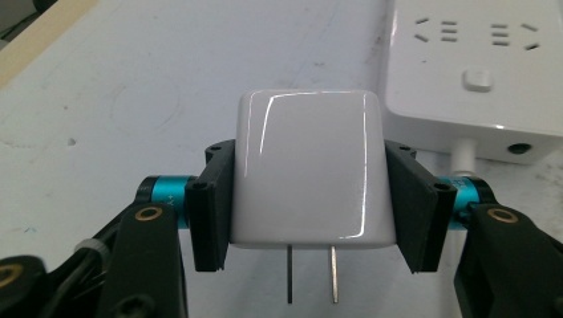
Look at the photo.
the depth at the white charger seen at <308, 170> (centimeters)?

7.9

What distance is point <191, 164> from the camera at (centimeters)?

17.5

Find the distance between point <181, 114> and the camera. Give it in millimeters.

192

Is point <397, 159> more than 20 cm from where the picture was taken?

No.

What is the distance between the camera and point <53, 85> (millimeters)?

218

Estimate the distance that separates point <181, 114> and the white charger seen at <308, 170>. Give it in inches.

5.5

